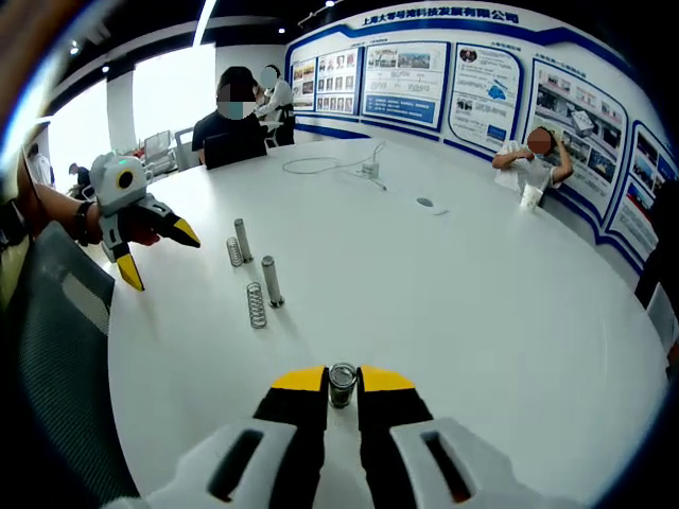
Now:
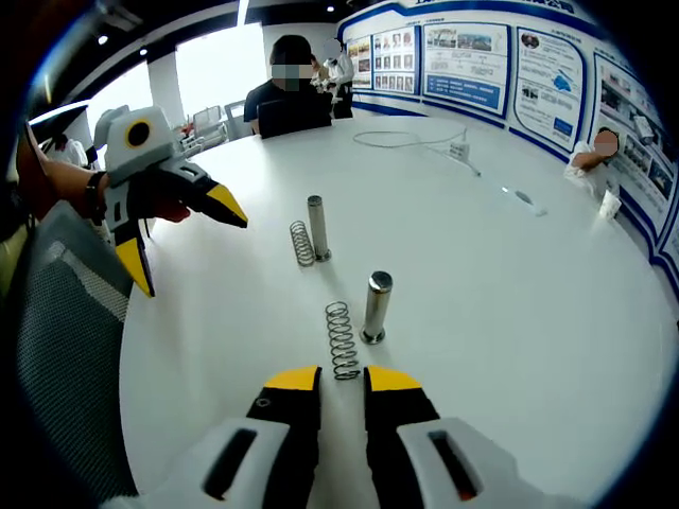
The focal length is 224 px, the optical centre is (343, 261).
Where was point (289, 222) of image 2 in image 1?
[226, 238]
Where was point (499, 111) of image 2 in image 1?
[434, 125]
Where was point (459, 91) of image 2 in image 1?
[396, 109]
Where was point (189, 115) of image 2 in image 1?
[140, 139]
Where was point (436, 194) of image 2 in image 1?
[338, 209]
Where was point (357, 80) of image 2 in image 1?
[300, 102]
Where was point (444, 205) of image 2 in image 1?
[342, 217]
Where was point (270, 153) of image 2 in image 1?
[214, 182]
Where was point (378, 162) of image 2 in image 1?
[297, 188]
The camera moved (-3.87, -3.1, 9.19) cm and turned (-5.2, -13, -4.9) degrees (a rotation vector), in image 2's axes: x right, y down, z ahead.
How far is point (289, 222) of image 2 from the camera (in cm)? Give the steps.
Same point in image 1: (226, 238)
Lens distortion: too large to triangulate
Estimated depth: about 23.7 cm
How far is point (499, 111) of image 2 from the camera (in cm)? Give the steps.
Same point in image 1: (434, 125)
Lens distortion: too large to triangulate
Estimated depth: about 135.1 cm
